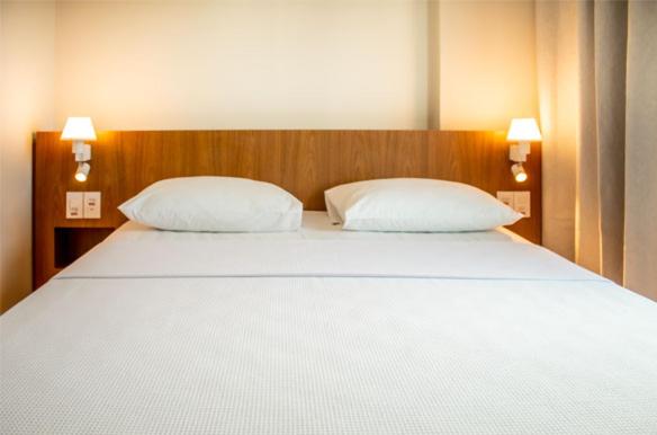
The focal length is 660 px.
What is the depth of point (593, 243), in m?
2.36
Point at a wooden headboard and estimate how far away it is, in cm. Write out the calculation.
Pixel: (268, 162)
Edges: (34, 180), (538, 153)
Span in pixels = sqrt((538 - 34)^2 + (180 - 153)^2) = 505 px
True span ≈ 204.2 cm
Distance = focal length * true span / span in pixels = 660 * 204.2 / 505 = 266.9 cm
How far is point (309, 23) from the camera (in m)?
2.82
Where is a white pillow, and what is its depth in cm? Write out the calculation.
Pixel: (416, 205)
Edges: (326, 203), (520, 214)
Span in pixels = sqrt((520 - 326)^2 + (214 - 203)^2) = 194 px
True span ≈ 66.5 cm
Distance = focal length * true span / span in pixels = 660 * 66.5 / 194 = 226.2 cm
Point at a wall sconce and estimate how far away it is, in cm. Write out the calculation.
Pixel: (79, 145)
Edges: (77, 116), (83, 182)
Span in pixels = sqrt((83 - 77)^2 + (182 - 116)^2) = 66 px
True span ≈ 25.3 cm
Distance = focal length * true span / span in pixels = 660 * 25.3 / 66 = 253.0 cm
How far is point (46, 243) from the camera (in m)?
2.62
